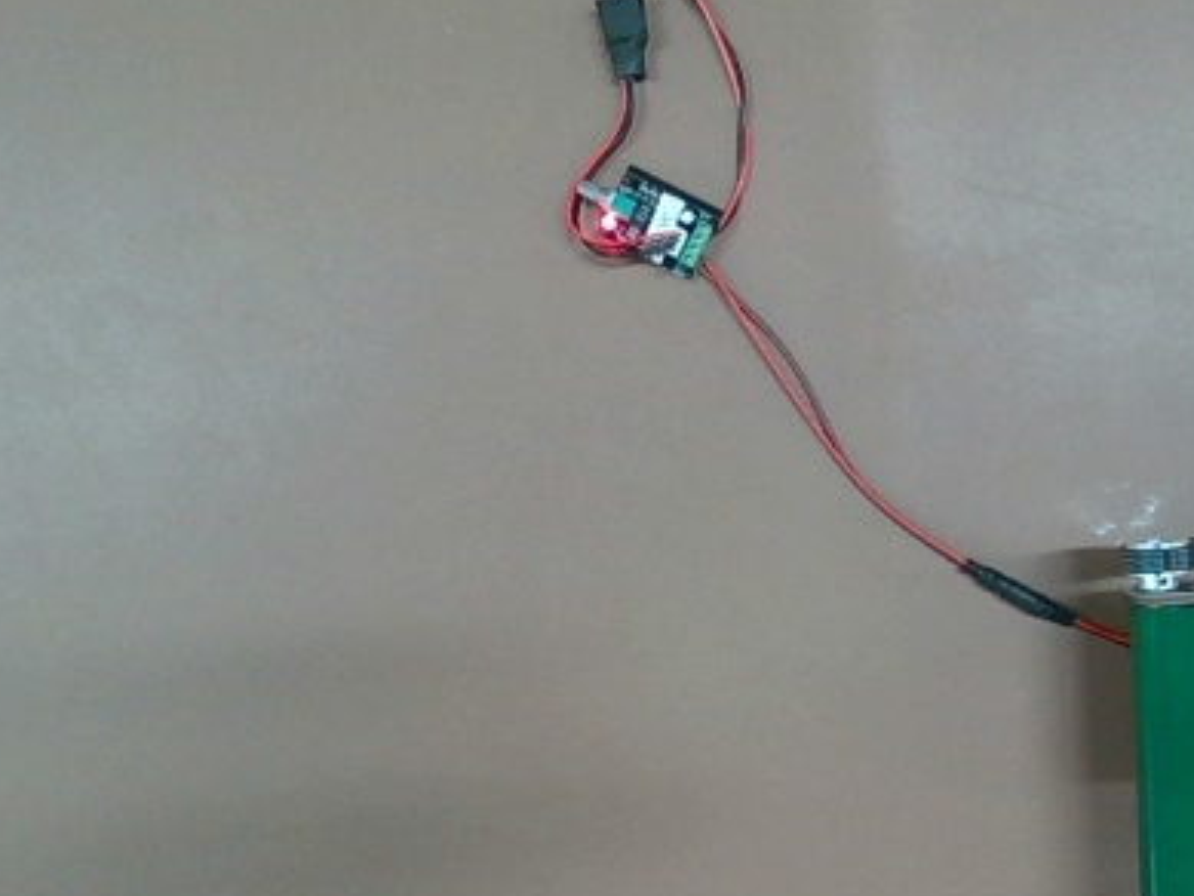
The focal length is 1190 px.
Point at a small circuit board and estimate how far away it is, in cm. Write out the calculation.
Location: (664, 219)
Edge pixels: (613, 199), (706, 246)
Size in pixels = sqrt((706 - 613)^2 + (246 - 199)^2) = 104 px
Actual size: about 4.8 cm
Depth = focal length * actual size / size in pixels = 1190 * 4.8 / 104 = 54.9 cm
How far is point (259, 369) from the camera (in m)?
0.57
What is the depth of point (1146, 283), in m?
0.56
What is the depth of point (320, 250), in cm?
55.9
